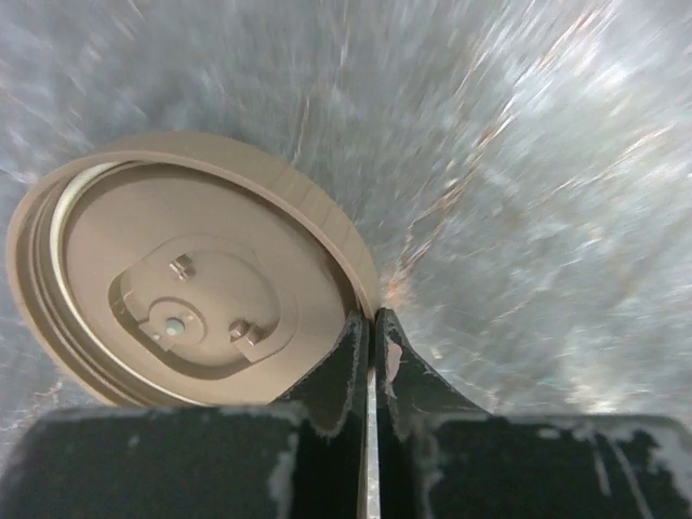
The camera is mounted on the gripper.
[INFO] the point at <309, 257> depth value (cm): 13.9
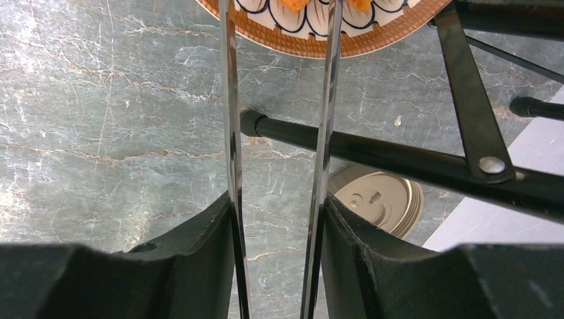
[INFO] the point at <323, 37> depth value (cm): 17.1
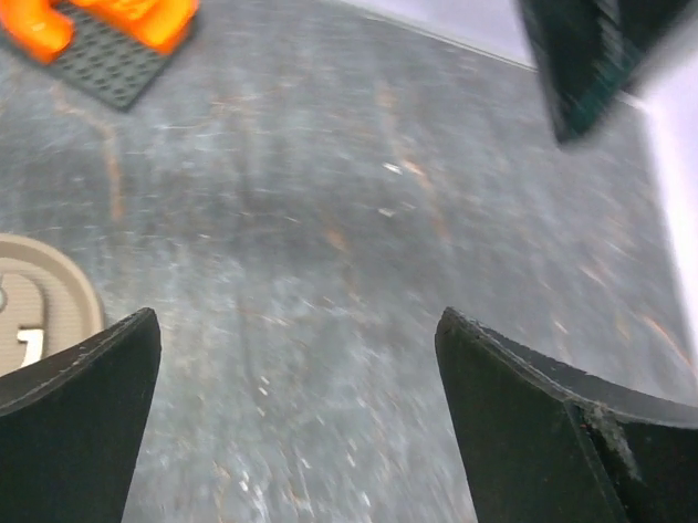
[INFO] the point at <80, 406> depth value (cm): 8.9
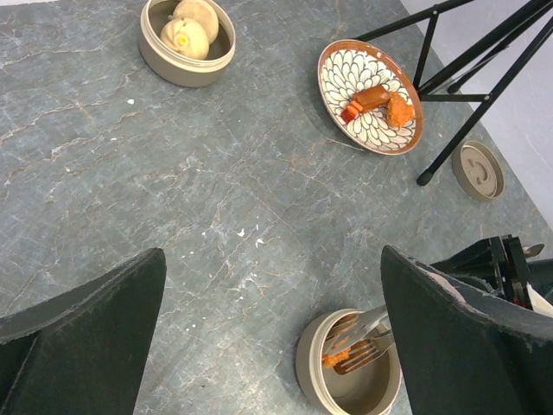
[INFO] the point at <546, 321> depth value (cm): 7.8
